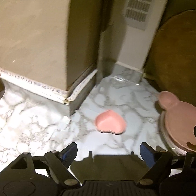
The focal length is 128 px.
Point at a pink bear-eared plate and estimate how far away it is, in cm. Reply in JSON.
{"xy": [185, 123], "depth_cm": 34.7}
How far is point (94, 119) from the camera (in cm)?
30.4
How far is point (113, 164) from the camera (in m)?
0.265
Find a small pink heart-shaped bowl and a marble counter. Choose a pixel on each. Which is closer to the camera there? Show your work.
Small pink heart-shaped bowl: at (110, 124), depth ≈ 32.1 cm
Marble counter: at (25, 123), depth ≈ 27.5 cm
Depths: 27.5 < 32.1
Closer to the camera: marble counter
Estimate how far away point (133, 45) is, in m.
0.370
